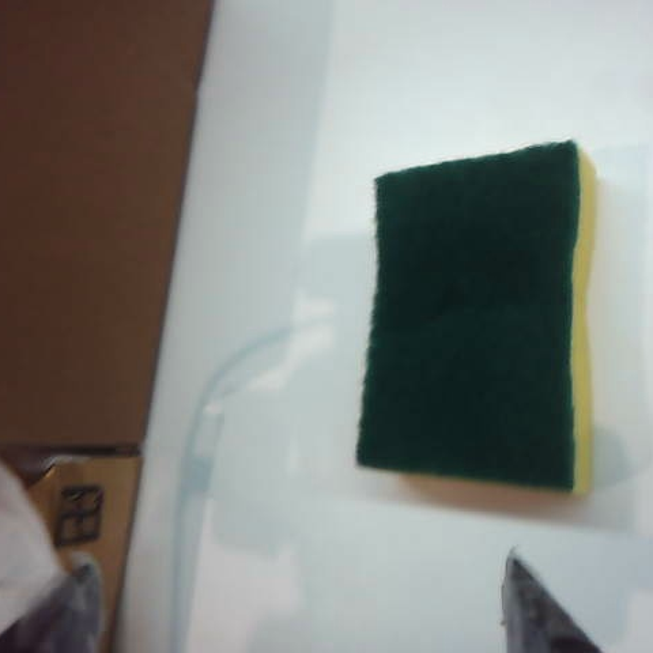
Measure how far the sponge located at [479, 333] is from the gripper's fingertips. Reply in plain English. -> Close to 112 mm.
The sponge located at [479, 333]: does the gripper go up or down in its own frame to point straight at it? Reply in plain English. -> It's down.
